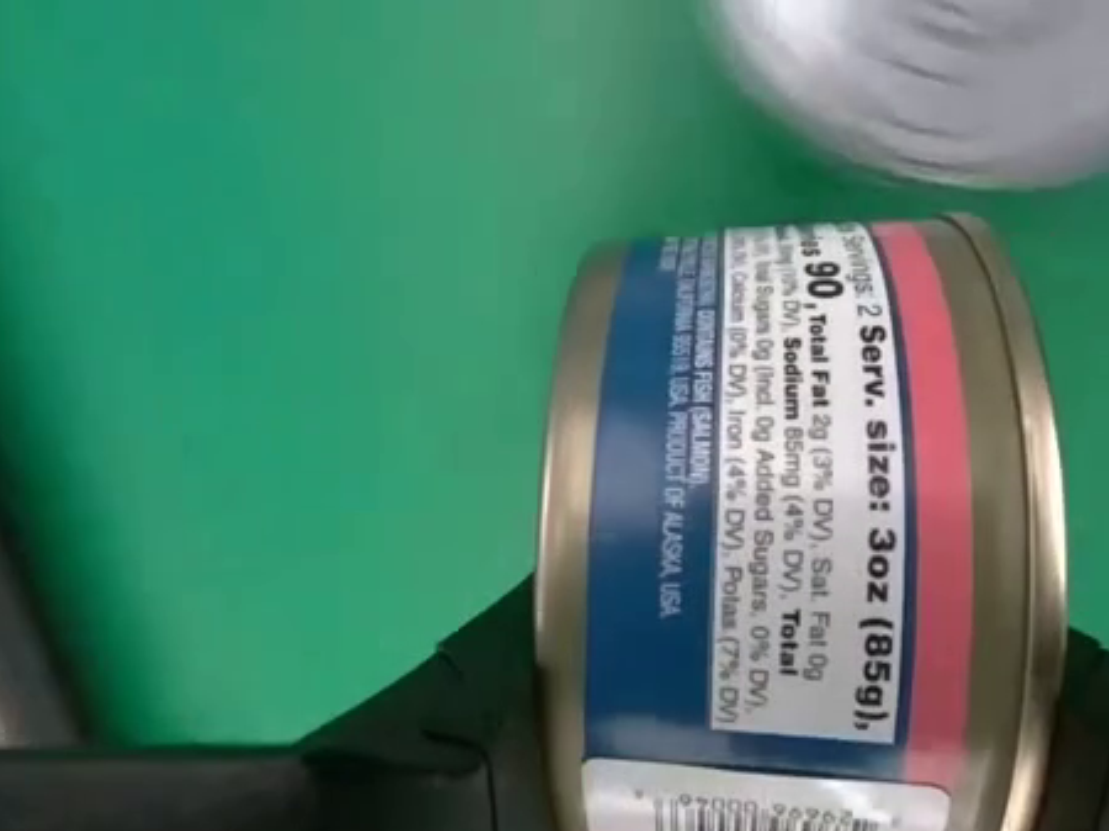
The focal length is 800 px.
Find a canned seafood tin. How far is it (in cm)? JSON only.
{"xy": [799, 570], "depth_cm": 7.0}
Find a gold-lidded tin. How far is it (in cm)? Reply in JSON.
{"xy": [1014, 457], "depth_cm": 7.3}
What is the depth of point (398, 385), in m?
0.178
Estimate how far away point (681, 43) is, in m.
0.155
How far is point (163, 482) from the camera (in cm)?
18.9
